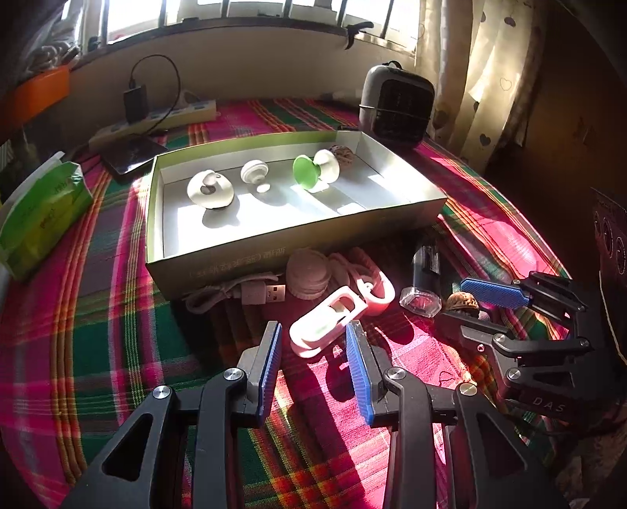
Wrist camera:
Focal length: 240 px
* **3D dist the ribbed beige disc at x=308, y=274 to the pink hook at x=376, y=288:** 4.4 centimeters.
* **depth reading for the ribbed beige disc at x=308, y=274:** 14.3 centimeters.
* **the shallow green-rimmed box at x=274, y=251 z-depth:** 14.1 centimeters.
* **the green-and-white spool at x=314, y=170–the spot at pixel x=484, y=383 distance:** 21.8 centimeters.
* **distance from camera to the green-and-white spool at x=314, y=170:** 20.0 centimeters.
* **point-to-point distance the white clip at x=329, y=319–the brown walnut at x=464, y=302:** 9.6 centimeters.
* **d(the shallow green-rimmed box at x=274, y=251, the spot at pixel x=301, y=209):** 7.4 centimeters.
